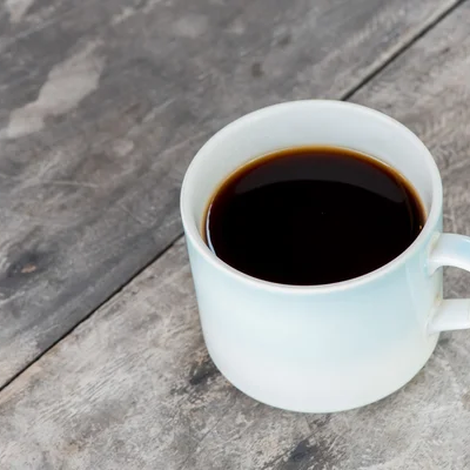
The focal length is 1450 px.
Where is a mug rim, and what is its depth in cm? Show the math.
Position in the image: (316, 288)
Edges: (180, 206), (441, 203)
Size in pixels = sqrt((441 - 180)^2 + (206 - 203)^2) = 261 px
Actual size: about 8.4 cm
Depth = focal length * actual size / size in pixels = 1450 * 8.4 / 261 = 46.7 cm
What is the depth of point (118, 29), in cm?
66.7
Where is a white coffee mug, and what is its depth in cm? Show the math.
Position in the image: (341, 314)
Edges: (244, 116), (395, 389)
Size in pixels = sqrt((395 - 244)^2 + (389 - 116)^2) = 312 px
Actual size: about 10.5 cm
Depth = focal length * actual size / size in pixels = 1450 * 10.5 / 312 = 48.8 cm
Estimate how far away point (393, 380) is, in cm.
50.5
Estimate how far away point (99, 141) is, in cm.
62.0
